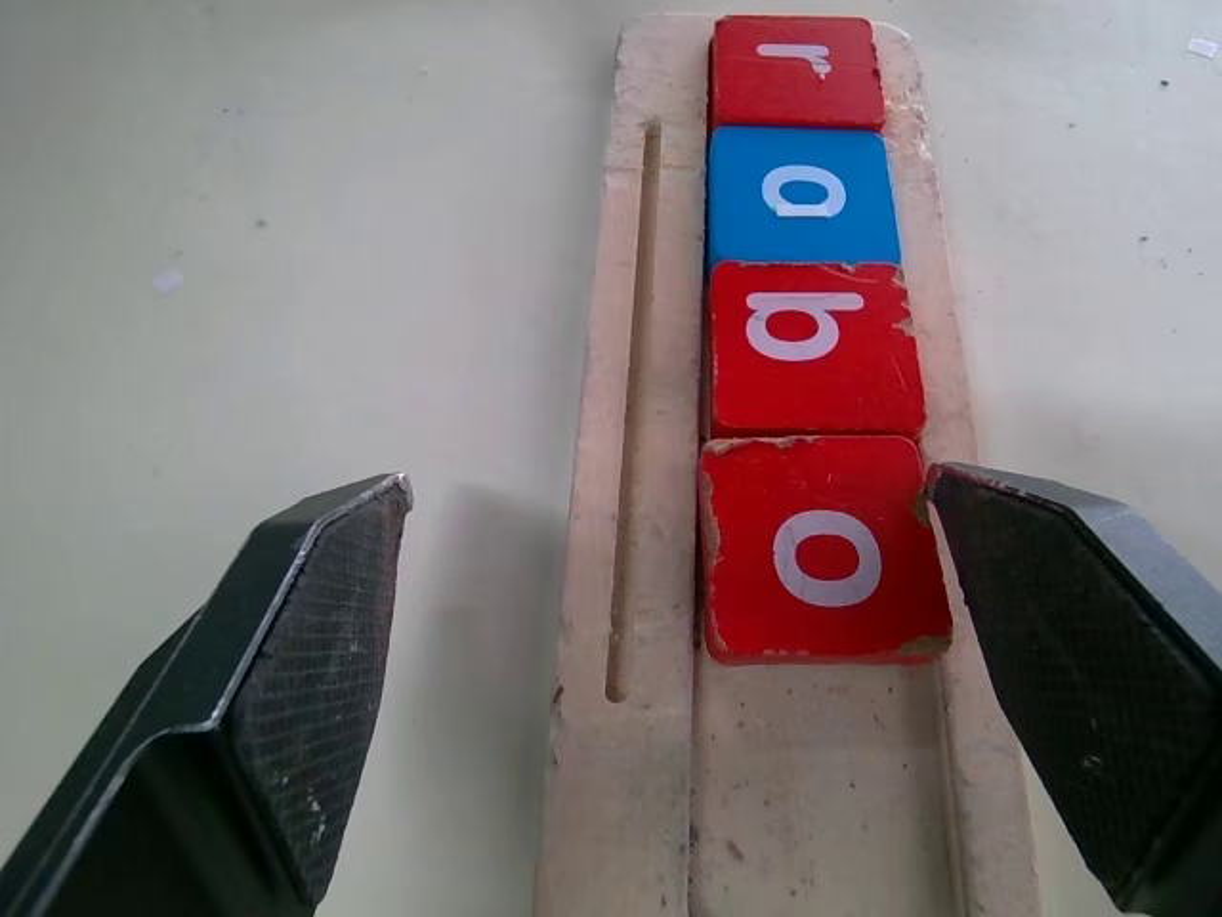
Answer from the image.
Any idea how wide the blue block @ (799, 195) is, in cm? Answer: 3.1cm
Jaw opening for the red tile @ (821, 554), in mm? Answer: 30mm
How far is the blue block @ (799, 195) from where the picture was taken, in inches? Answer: 5.0in
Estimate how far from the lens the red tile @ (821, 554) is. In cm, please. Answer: 9.9cm
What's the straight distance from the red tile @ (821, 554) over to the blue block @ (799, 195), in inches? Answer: 2.5in
